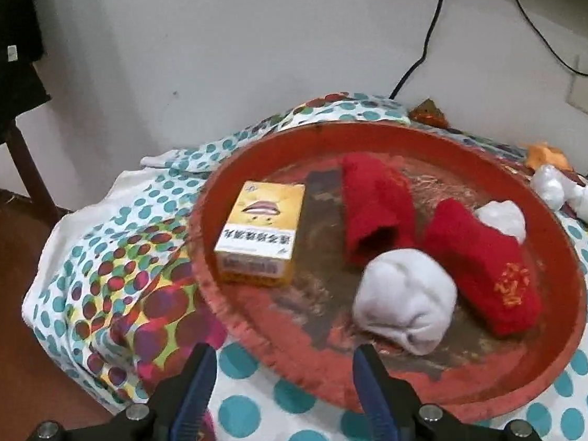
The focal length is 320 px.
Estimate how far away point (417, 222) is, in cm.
27.0
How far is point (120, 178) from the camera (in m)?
0.571
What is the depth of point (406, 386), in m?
0.088
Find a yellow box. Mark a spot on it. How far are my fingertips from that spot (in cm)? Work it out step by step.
Where the fingertips would meet: pixel (283, 347), depth: about 13.1 cm
Yellow box: pixel (260, 234), depth: about 21.5 cm
Forward = object depth - fingertip depth = 21.5 - 13.1 = 8.4 cm
Right of the fingertips: about -1.6 cm
Down from the fingertips: about -5.4 cm
Straight-line distance = sqrt(forward^2 + right^2 + down^2) = sqrt(8.4^2 + (-1.6)^2 + (-5.4)^2) = 10.1 cm
